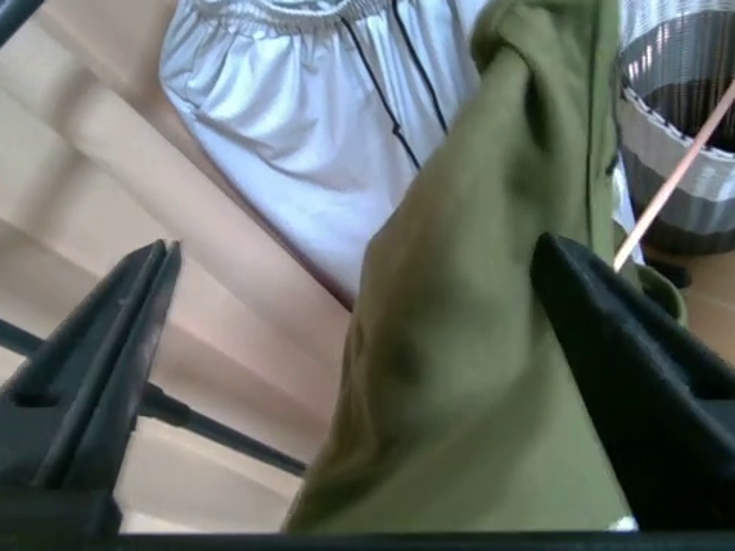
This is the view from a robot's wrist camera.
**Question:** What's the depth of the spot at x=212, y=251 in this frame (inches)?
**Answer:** Approximately 25.9in.

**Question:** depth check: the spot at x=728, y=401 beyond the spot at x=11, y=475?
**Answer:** Yes.

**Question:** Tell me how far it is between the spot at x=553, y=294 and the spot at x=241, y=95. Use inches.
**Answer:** Approximately 18.5in.

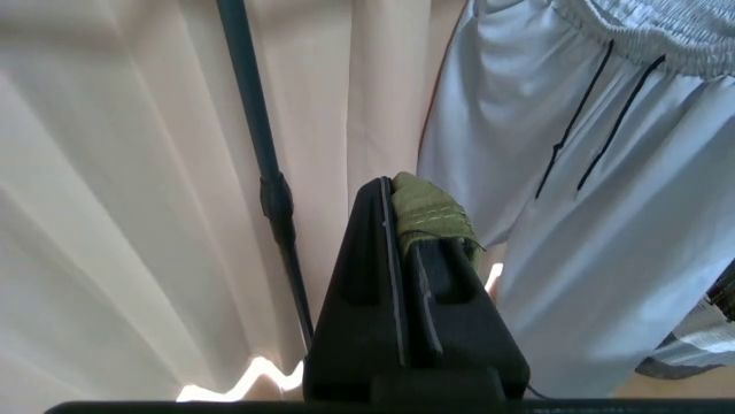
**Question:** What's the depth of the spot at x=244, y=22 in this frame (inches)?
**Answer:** Approximately 11.3in.

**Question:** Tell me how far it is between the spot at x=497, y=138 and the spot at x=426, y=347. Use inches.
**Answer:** Approximately 21.8in.

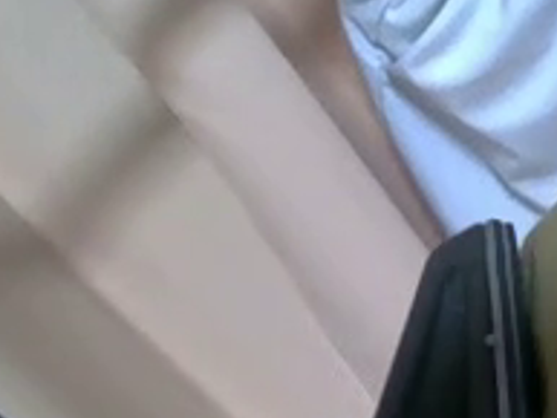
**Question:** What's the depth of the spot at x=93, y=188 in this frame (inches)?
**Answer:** Approximately 25.3in.

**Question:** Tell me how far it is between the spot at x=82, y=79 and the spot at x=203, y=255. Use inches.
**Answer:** Approximately 5.5in.

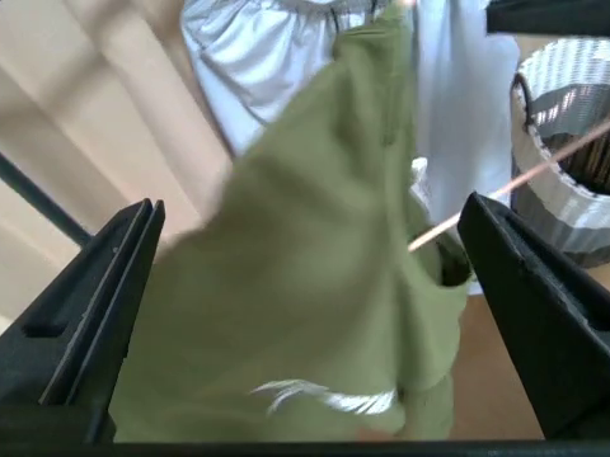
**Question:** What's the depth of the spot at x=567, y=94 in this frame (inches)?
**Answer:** Approximately 45.0in.

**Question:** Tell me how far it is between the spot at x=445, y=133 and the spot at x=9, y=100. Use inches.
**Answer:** Approximately 23.7in.

